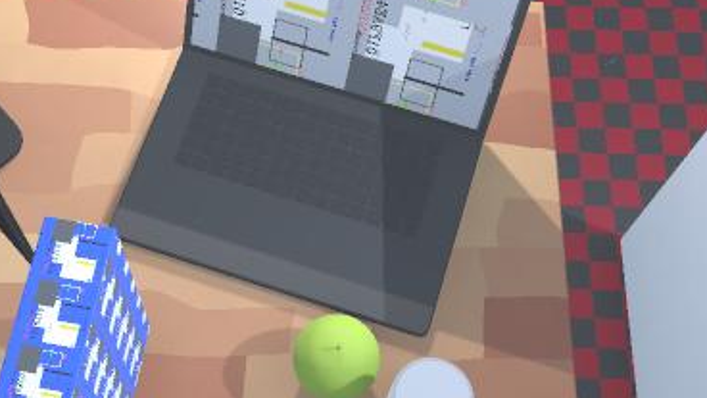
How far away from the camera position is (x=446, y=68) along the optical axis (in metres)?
1.238

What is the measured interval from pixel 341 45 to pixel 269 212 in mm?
189

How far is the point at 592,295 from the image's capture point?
212.8cm

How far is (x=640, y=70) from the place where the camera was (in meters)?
2.293

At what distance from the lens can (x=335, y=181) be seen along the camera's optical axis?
126.1cm

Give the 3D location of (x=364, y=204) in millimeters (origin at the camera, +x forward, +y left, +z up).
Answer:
(1255, -11, -6)

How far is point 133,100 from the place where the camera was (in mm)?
1295

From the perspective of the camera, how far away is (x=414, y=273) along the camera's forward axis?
1.231 m

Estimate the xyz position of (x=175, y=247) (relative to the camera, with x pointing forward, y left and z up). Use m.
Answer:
(1.226, 0.181, -0.049)

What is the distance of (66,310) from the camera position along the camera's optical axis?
912 millimetres

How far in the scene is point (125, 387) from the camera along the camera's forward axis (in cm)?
112.6

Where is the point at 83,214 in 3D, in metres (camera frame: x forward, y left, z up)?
(1.245, 0.281, -0.016)

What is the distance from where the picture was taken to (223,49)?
1294 millimetres
